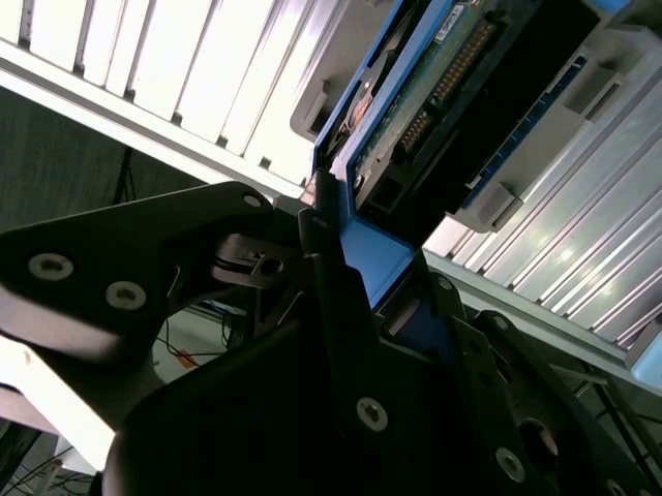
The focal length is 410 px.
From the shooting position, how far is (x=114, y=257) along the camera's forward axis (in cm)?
7.3

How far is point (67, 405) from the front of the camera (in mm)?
64

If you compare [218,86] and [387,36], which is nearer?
[387,36]

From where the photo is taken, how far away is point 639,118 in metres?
0.327

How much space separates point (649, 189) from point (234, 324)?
116.1 cm

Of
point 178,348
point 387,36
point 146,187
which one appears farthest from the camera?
point 178,348

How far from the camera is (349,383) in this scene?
68 mm

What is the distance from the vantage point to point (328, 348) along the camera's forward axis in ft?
0.238

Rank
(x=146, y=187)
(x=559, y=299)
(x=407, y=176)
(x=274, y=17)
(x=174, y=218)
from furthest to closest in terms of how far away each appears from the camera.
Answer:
1. (x=146, y=187)
2. (x=559, y=299)
3. (x=274, y=17)
4. (x=407, y=176)
5. (x=174, y=218)

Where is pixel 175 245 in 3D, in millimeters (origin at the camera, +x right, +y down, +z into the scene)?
(-33, 0, 86)

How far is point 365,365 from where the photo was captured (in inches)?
2.89

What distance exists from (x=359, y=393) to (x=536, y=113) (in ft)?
0.980

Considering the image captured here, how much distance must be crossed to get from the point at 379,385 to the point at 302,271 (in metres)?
0.035

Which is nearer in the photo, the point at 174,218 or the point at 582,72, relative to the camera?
the point at 174,218

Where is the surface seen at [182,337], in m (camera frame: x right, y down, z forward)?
(-0.503, 0.314, 1.396)

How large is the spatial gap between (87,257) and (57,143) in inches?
53.57

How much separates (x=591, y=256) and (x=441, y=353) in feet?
1.247

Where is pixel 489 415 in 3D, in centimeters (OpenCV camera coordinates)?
(3.0, 3.2, 7.5)

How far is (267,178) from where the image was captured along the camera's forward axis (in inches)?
14.19

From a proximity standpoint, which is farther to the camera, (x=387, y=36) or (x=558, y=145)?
(x=558, y=145)

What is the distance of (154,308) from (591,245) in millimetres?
427

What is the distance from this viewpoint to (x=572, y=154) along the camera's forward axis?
34.4 cm

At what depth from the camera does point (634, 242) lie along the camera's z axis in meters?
0.388
